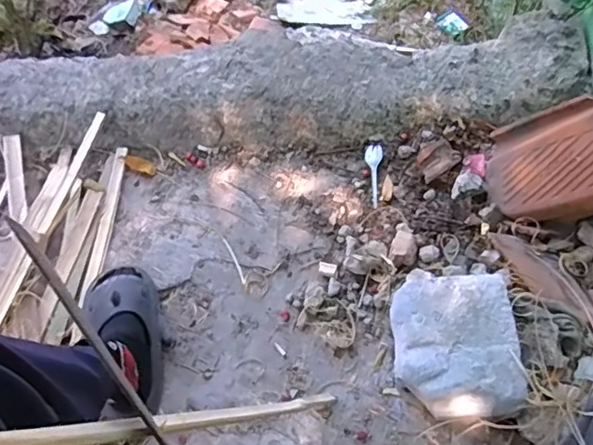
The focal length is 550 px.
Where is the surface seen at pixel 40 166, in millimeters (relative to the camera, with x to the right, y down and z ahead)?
(-553, -120, 1224)

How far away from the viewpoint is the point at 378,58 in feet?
4.160

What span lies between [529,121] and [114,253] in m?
0.881

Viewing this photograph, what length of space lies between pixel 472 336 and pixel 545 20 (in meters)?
0.756

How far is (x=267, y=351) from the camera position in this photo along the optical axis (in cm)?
100.6

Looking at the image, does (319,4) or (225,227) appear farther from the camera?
(319,4)

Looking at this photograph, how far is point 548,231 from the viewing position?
1048 millimetres

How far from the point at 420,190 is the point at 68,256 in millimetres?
720

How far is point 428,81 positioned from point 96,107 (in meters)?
0.733

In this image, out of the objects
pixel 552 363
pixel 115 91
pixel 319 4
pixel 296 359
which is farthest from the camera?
pixel 319 4

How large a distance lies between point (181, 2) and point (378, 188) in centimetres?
139.3

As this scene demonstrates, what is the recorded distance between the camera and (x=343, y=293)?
104.8 cm

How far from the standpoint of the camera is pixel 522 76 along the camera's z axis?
117.7 centimetres

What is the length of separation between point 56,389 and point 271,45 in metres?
0.928

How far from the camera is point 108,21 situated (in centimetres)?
213.6

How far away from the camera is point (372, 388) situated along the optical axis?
0.950 meters

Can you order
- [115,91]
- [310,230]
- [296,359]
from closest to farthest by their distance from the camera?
[296,359] < [310,230] < [115,91]

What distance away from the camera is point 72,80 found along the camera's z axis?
125.2 centimetres

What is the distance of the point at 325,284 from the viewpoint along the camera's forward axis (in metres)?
1.058

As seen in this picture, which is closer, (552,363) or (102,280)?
(552,363)

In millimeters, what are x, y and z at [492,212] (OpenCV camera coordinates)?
(392, -20, 1070)

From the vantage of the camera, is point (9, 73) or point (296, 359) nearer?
point (296, 359)

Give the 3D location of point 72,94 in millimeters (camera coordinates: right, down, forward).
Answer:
(-490, -281, 1241)
